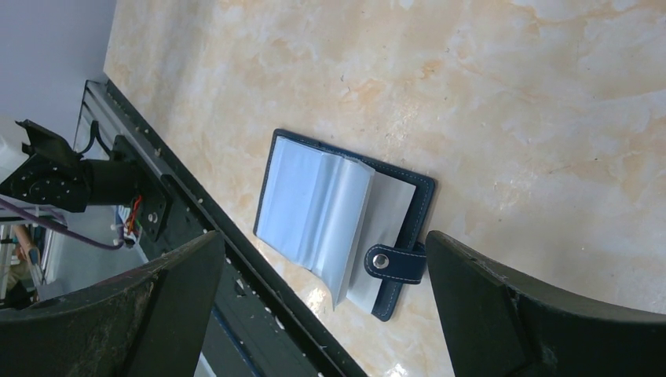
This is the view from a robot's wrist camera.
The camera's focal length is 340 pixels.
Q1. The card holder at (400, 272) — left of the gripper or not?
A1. no

